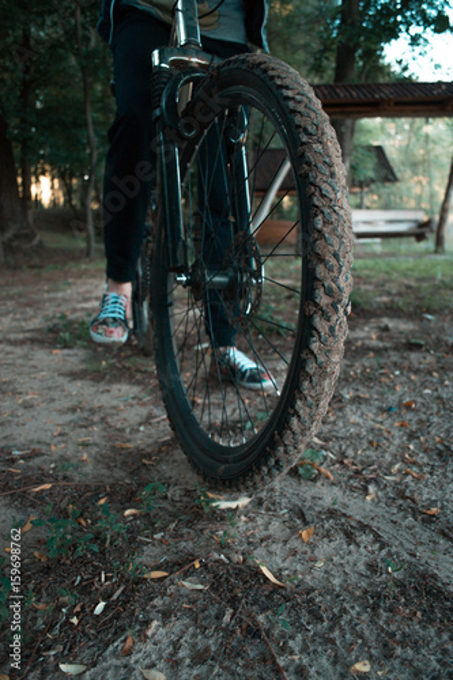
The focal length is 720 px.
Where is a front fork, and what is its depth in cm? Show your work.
Location: (172, 159)
Edge pixels: (177, 53), (212, 287)
Apparent span = √((212 − 177)² + (287 − 53)²) = 237 px
Real span ≈ 35.6 cm
Depth = focal length × real span / apparent span = 720 × 35.6 / 237 = 108.2 cm
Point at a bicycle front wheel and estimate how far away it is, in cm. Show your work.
Location: (253, 271)
Edge pixels: (245, 483), (265, 59)
Apparent span = √((265 − 245)² + (483 − 59)²) = 424 px
Real span ≈ 62.9 cm
Depth = focal length × real span / apparent span = 720 × 62.9 / 424 = 106.8 cm
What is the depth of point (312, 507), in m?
0.96
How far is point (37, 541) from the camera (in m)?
0.91
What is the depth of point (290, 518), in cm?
94.2
